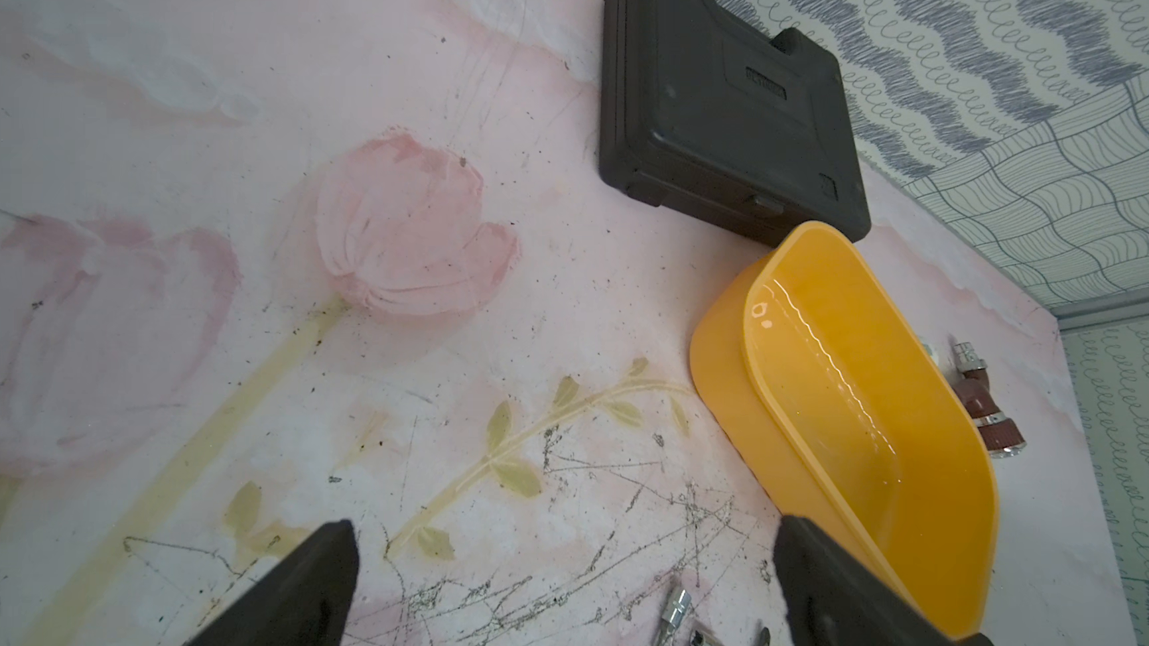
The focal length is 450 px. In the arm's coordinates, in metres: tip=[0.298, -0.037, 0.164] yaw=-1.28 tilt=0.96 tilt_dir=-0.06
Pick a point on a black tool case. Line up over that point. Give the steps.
Black tool case: pixel (726, 130)
Spot straight below the gripper: (431, 522)
Offset right in the picture ≈ 0.158 m
Offset up in the picture ≈ 0.227 m
Picture right, in the arm's axes = (cos(yaw), sin(yaw)) = (cos(-1.28), sin(-1.28)) = (0.287, -0.958)
Picture up, in the arm's axes = (-sin(yaw), cos(yaw)) = (0.958, 0.287)
Move = offset right × picture right + offset up × picture up = 0.158 × (0.287, -0.958) + 0.227 × (0.958, 0.287) = (0.263, -0.086) m
New position = tip + move = (0.298, -0.037) + (0.263, -0.086) = (0.561, -0.123) m
Distance to move = √(0.263² + (-0.086)²) = 0.277 m
Lined up to begin with (within 0.02 m)? 0.277 ≥ 0.02, so no
